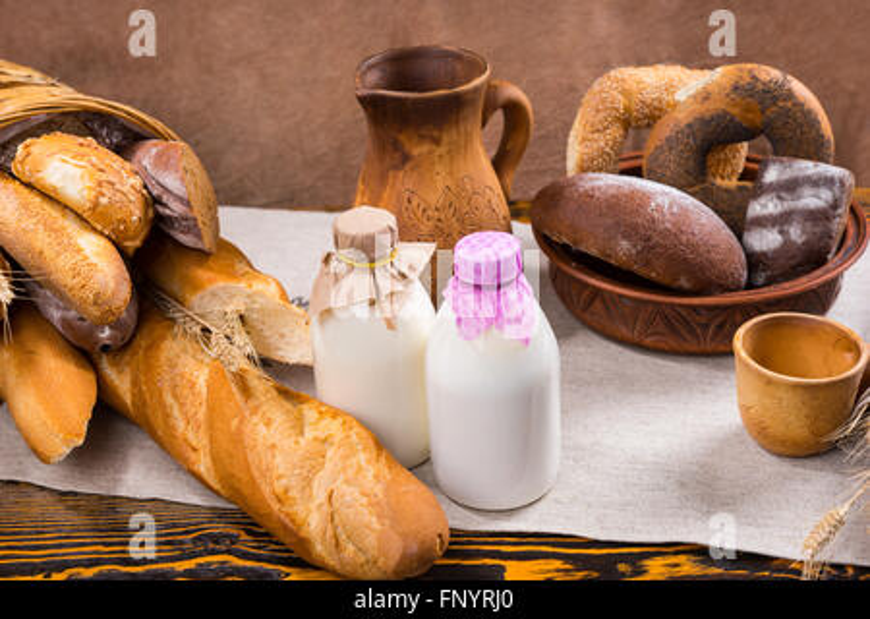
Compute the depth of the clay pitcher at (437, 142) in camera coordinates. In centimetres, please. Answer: approx. 122.4 centimetres
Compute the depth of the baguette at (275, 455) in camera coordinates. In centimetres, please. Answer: approx. 108.4 centimetres
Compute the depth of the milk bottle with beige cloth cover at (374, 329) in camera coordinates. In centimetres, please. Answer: approx. 110.0 centimetres
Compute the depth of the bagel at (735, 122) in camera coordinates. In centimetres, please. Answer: approx. 128.5 centimetres
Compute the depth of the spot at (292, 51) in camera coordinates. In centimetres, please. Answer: approx. 161.3 centimetres
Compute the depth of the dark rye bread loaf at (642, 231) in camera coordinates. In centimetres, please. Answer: approx. 120.6 centimetres
